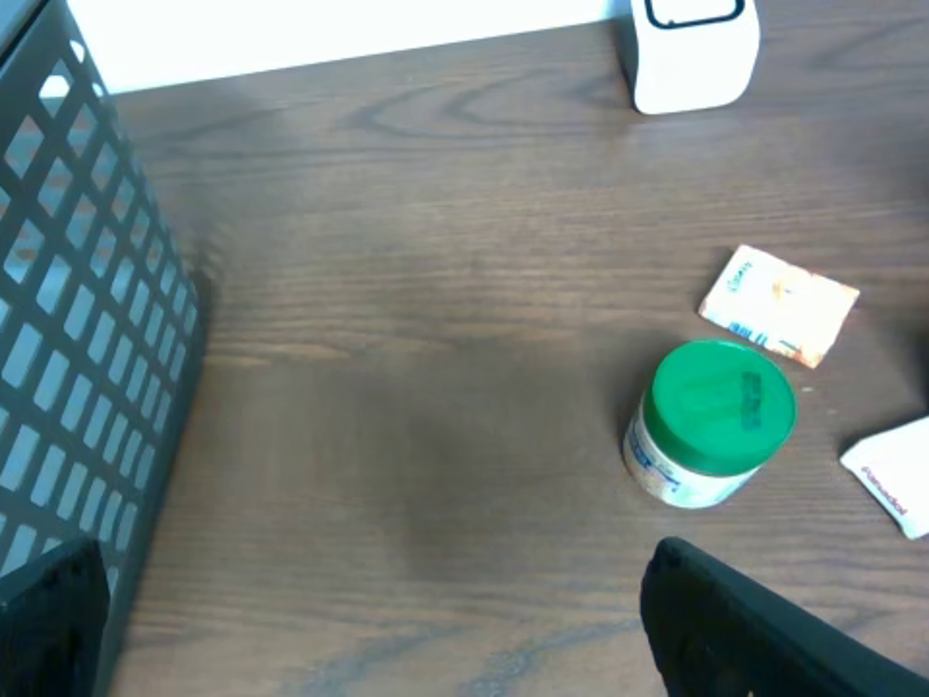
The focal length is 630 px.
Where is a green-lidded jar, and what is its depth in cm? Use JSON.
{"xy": [711, 424], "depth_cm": 30.3}
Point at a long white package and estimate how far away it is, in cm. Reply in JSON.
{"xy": [918, 465], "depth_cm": 33.7}
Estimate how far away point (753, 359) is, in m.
0.316
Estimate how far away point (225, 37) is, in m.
0.616
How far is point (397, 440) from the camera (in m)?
0.414
